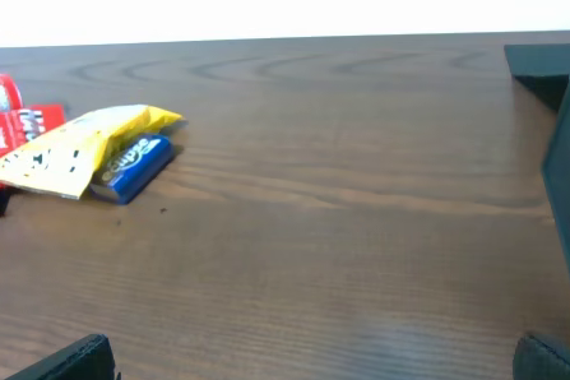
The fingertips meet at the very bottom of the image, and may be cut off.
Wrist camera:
Am I to the right of the blue packet, meaning I should slide left? Reply YES or NO. YES
What's the approach distance from the fingertips to the blue packet? Tell me briefly. 27.9 cm along the approach axis.
